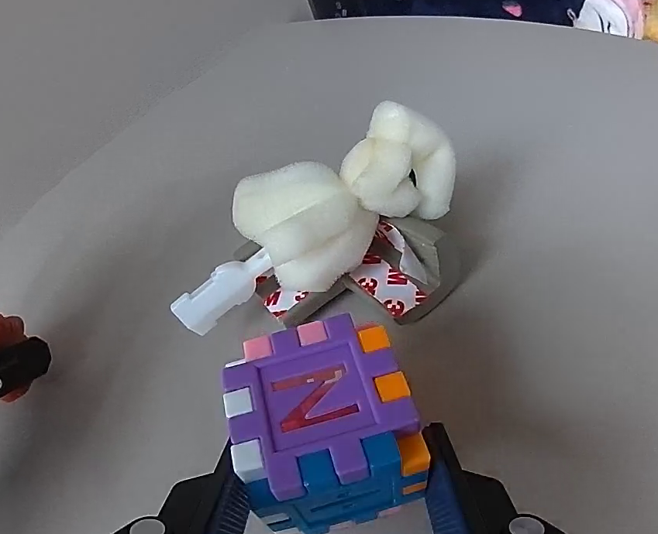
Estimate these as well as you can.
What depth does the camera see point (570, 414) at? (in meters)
Roughly 0.126m from the viewpoint.
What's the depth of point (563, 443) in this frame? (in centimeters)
Approximately 12.1cm.
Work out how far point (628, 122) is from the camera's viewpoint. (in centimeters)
About 21.6cm from the camera.
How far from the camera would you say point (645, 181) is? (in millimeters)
183mm.
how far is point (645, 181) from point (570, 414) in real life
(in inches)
Looks like 5.0in.
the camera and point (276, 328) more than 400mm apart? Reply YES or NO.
NO
